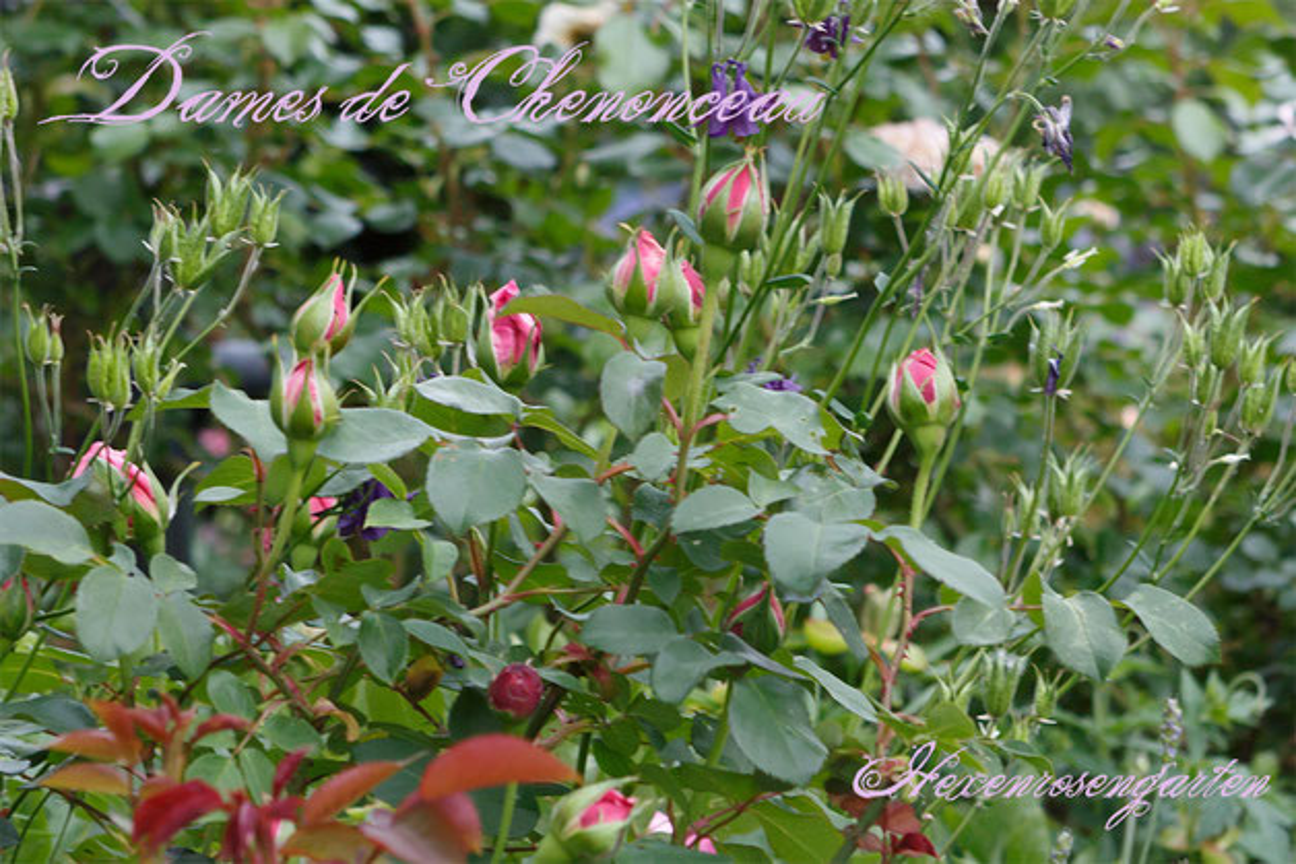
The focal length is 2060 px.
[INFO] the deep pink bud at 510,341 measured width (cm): 2.2
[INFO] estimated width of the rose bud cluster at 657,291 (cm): 2.8
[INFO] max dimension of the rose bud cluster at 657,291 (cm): 4.2
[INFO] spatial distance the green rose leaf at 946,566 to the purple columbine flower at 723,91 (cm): 21.0
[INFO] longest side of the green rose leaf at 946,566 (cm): 4.1
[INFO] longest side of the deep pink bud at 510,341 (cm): 3.3
